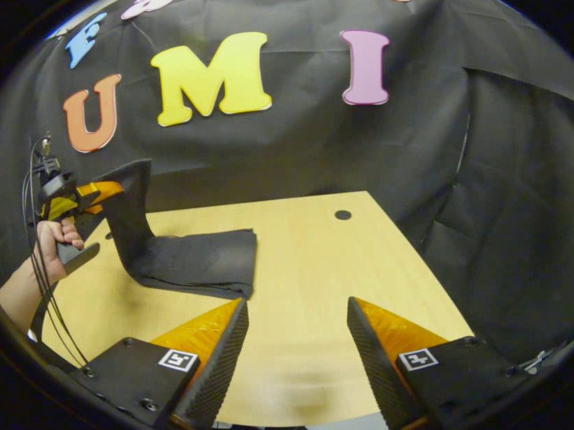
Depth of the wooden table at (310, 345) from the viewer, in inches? about 13.2 in
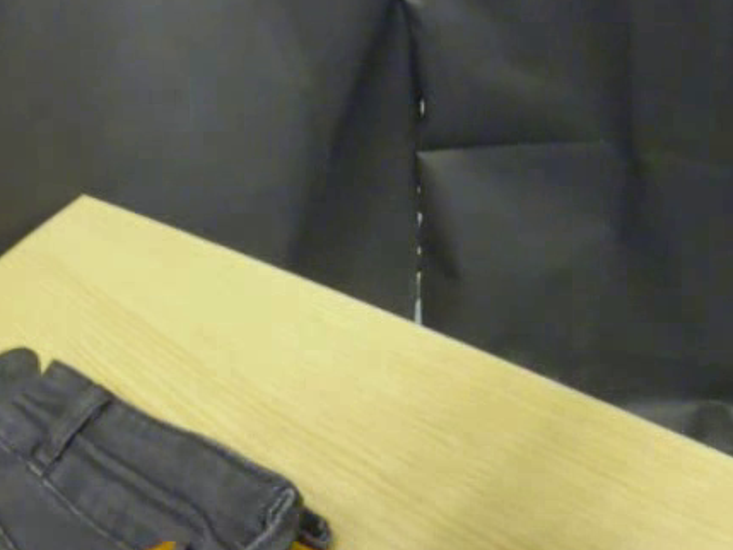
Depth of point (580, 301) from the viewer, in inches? about 29.7 in
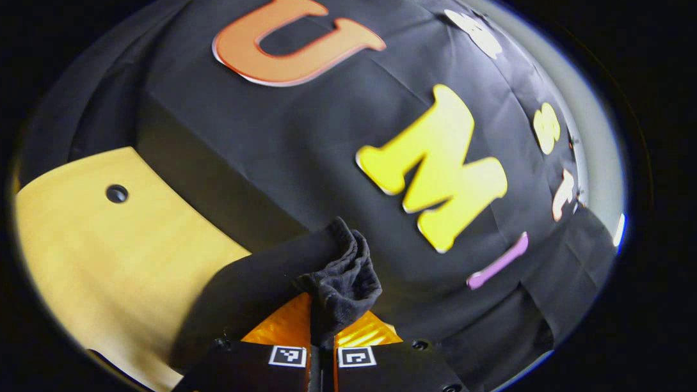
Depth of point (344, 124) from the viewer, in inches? about 13.1 in
